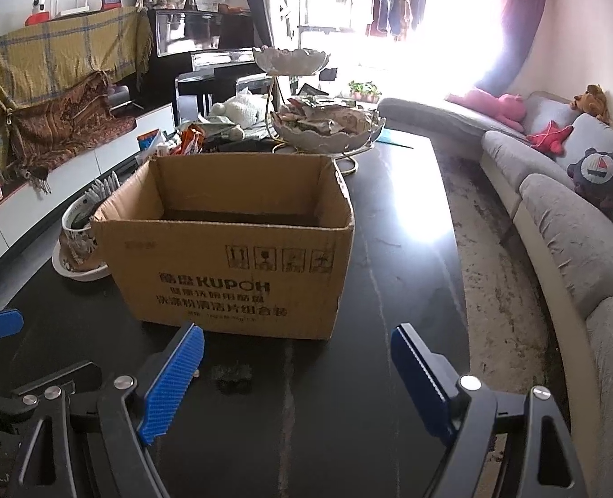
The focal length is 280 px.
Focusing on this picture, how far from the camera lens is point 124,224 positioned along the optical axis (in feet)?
0.631

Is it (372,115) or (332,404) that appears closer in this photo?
(332,404)

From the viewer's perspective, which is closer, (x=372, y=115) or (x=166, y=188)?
(x=166, y=188)

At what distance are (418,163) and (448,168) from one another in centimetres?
129.2

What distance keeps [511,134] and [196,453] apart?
2.173 meters

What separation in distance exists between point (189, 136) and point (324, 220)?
0.356 meters

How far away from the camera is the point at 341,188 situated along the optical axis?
0.813 feet

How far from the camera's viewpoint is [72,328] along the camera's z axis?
0.265 meters

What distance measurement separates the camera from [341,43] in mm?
3017

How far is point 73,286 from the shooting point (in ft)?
1.045

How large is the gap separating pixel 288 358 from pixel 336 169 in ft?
0.674

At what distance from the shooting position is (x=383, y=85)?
3.089 metres

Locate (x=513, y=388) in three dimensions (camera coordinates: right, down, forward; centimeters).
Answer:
(62.9, 41.9, 57.6)

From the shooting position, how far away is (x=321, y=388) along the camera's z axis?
0.254 metres

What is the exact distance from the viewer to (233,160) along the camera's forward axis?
30.8 cm

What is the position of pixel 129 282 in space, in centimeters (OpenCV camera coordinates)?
(-17.9, 3.4, 23.8)

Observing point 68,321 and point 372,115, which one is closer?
point 68,321

